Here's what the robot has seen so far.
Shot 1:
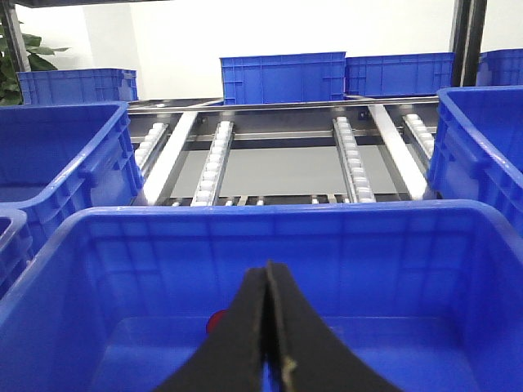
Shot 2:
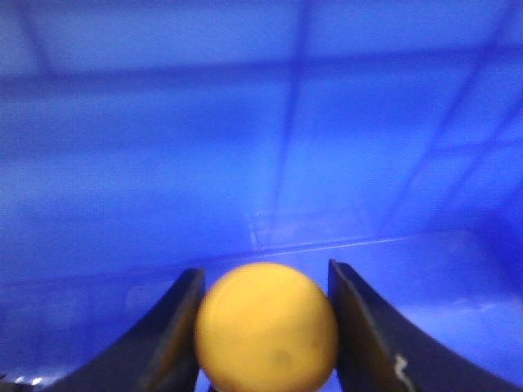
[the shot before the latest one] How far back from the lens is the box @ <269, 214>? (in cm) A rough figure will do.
41 cm from the camera.
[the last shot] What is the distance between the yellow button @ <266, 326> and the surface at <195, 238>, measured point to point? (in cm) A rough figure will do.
I'd say 11 cm.
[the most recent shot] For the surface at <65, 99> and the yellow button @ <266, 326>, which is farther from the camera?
The surface at <65, 99>, I'd say.
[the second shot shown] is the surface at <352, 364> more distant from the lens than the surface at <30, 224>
no
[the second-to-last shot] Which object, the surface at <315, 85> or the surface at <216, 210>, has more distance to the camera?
The surface at <315, 85>, by depth.
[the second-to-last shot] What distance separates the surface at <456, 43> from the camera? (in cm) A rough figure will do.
Around 168 cm.
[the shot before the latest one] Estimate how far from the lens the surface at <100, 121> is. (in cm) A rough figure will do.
It's roughly 72 cm from the lens.
